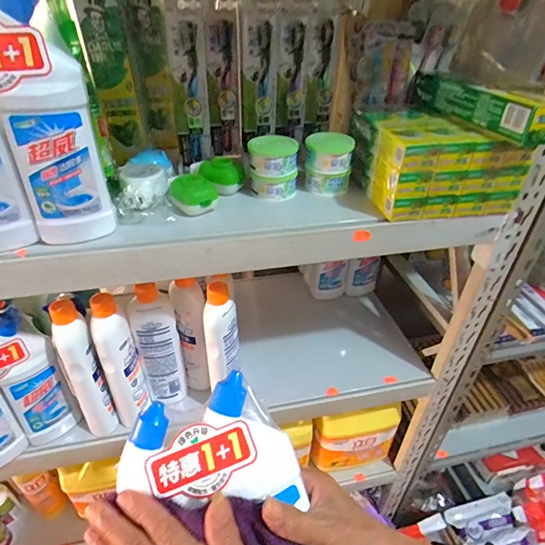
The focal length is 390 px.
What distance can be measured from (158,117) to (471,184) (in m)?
0.52

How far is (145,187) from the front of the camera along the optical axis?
48.7 centimetres

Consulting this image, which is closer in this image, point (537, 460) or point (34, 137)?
point (34, 137)

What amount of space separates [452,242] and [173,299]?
428mm

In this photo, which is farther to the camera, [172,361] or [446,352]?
[446,352]

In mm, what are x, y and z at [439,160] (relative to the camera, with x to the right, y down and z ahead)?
(200, -135, 462)

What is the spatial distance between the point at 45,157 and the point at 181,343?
365 millimetres

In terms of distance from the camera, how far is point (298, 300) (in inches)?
37.75

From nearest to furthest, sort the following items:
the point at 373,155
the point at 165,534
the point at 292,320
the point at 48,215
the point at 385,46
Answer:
the point at 165,534, the point at 48,215, the point at 373,155, the point at 385,46, the point at 292,320

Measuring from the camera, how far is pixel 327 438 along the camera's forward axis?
33.86 inches

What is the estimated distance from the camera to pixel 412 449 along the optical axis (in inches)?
36.14

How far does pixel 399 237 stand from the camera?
20.61 inches

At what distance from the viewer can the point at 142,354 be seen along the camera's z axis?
620mm

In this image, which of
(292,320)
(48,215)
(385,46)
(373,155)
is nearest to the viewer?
(48,215)

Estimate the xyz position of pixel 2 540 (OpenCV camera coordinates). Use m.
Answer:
(-0.554, 0.549, 0.792)

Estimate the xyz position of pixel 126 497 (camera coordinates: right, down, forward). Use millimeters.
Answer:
(-122, 188, 323)

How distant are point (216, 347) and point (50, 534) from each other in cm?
70.4

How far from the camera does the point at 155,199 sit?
1.640 ft

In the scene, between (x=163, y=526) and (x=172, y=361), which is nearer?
(x=163, y=526)

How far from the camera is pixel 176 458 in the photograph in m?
0.35

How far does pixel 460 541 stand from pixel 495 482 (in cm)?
27.2

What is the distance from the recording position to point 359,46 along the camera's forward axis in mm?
613

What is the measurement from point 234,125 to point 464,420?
975mm
